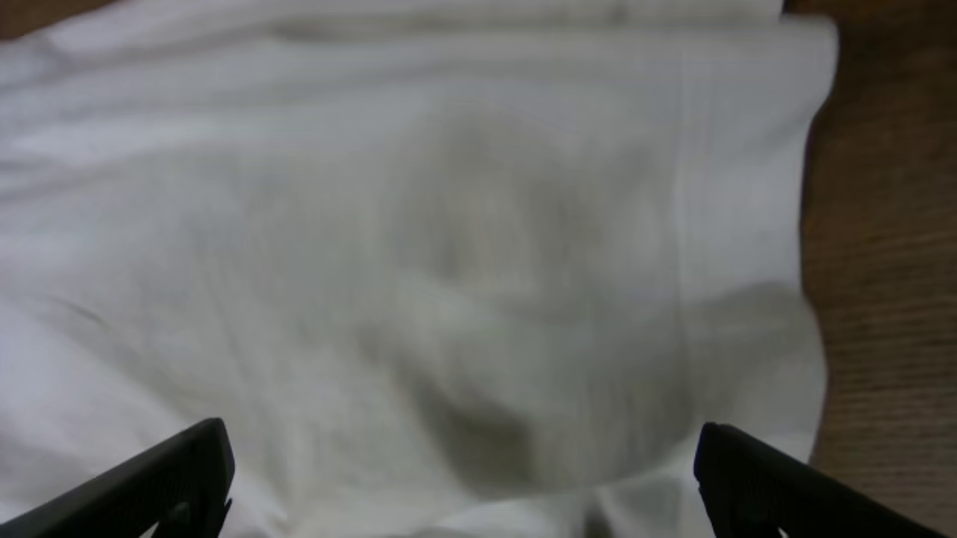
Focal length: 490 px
* **gripper-frame in-plane fingertip move to the white cloth at (413, 247):** left by 16 mm / up by 23 mm
* **distance camera to the white cloth at (413, 247):** 128 mm
